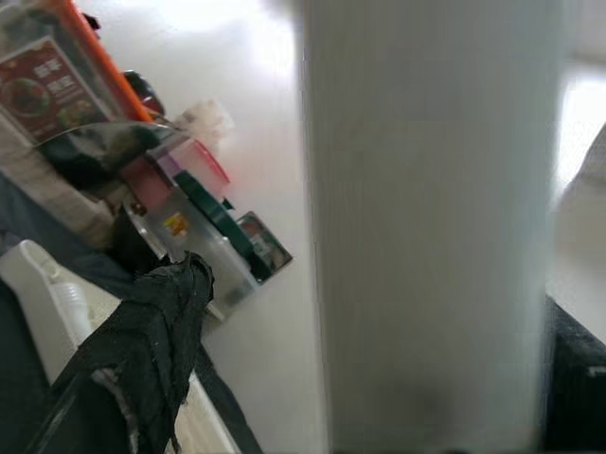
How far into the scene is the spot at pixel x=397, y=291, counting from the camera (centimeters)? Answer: Somewhere near 6.2 cm.
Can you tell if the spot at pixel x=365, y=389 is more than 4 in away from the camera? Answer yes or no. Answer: No
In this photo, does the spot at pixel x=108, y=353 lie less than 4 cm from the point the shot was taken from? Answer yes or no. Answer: No
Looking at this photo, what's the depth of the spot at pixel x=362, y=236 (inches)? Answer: I'd estimate 2.5 in.
